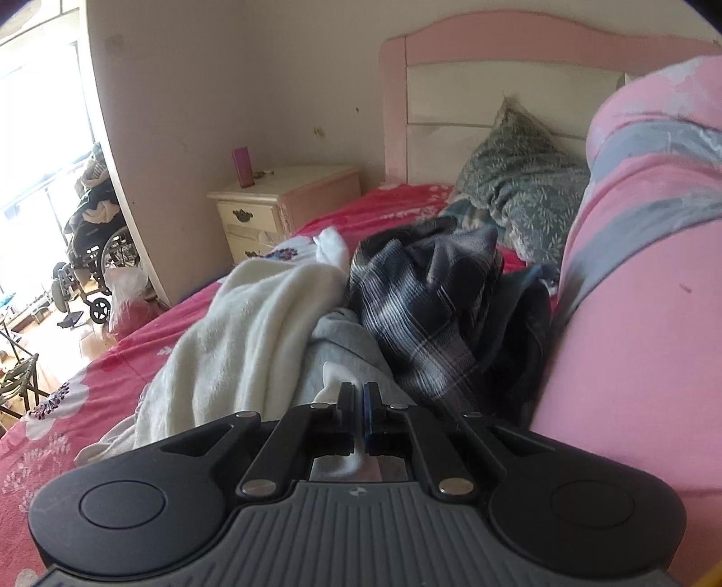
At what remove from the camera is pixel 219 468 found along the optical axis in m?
0.06

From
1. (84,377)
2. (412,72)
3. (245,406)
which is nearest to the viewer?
(245,406)

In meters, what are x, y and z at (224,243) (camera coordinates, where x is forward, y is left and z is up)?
(1.278, 0.557, 0.252)

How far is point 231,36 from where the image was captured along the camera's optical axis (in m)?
0.94

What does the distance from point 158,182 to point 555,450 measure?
135.3cm

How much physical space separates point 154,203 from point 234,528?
1327 mm

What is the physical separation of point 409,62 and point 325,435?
1.05 m

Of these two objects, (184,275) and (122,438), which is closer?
(122,438)

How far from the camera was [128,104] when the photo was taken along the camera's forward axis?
32.79 inches

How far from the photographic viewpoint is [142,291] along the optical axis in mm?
1265

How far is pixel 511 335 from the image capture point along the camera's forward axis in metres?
0.21

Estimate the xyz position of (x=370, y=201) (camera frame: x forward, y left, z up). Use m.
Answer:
(0.886, -0.032, 0.285)

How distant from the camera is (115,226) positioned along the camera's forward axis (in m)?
1.36

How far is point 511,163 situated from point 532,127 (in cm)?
14.7

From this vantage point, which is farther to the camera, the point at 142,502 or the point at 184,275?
the point at 184,275

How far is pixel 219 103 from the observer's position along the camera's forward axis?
3.455 ft

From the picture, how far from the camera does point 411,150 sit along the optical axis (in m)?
0.94
